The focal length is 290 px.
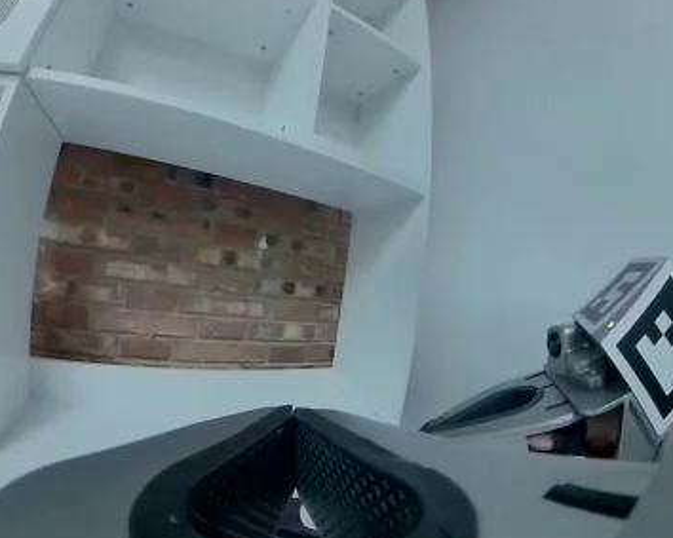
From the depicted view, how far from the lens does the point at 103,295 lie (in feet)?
1.639

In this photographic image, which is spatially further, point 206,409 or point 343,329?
point 343,329

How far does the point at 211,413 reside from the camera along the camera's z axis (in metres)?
0.552

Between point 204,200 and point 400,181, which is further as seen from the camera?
point 204,200

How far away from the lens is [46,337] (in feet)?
1.390

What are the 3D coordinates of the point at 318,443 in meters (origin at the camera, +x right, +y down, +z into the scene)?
(-0.005, 0.056, 0.084)

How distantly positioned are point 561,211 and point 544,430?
727 mm

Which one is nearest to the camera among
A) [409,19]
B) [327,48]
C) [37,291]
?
[37,291]

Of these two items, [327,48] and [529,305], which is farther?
[529,305]

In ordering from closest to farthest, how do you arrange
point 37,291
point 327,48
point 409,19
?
point 37,291 → point 327,48 → point 409,19

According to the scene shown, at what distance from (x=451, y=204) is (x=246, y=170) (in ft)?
2.205

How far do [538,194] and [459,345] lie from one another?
0.478m

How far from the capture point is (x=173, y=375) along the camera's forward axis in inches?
20.16

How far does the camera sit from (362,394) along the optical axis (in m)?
0.659

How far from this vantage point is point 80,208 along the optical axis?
0.463 meters

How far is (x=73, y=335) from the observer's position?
0.459 metres

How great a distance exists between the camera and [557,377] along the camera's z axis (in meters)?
0.170

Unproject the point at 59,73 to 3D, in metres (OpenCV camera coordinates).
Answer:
(-0.335, -0.247, 0.216)

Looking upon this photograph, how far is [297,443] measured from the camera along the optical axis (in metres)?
0.095

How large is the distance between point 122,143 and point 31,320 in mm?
424

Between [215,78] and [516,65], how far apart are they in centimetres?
89.2

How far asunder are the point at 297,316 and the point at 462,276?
1.671 ft

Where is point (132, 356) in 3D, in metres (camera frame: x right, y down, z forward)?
(-0.451, 0.201, 0.535)
